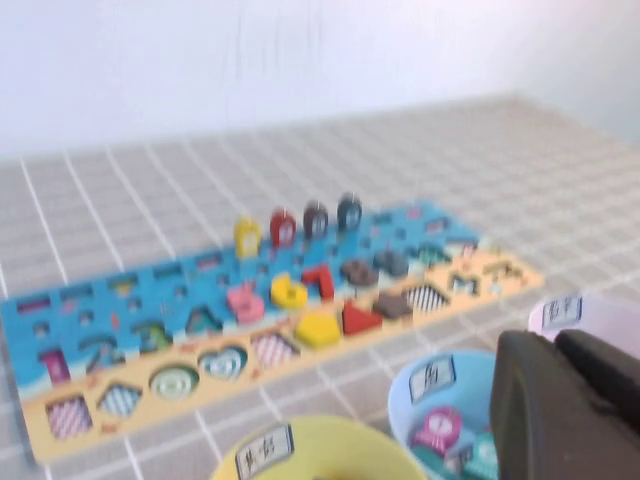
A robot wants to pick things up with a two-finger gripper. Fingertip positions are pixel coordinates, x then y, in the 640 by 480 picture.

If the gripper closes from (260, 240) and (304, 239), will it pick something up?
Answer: Yes

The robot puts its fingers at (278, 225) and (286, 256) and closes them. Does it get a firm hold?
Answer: Yes

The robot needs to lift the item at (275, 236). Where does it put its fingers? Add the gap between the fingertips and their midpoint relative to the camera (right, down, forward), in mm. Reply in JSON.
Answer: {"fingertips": [[262, 239], [302, 241]], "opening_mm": 37, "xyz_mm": [-37, -6, 580]}

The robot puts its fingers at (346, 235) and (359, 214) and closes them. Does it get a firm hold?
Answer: Yes

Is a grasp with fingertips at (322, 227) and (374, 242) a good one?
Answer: No

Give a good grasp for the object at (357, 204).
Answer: [[323, 216], [373, 231]]

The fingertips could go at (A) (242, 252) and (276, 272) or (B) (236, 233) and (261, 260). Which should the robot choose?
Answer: B

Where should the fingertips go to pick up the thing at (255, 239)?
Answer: [[230, 238], [266, 254]]

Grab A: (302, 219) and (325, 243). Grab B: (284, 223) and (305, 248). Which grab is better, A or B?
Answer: A

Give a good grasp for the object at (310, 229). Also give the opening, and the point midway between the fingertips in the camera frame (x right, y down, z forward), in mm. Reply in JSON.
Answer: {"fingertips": [[291, 230], [339, 233]], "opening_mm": 47, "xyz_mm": [-6, -15, 600]}

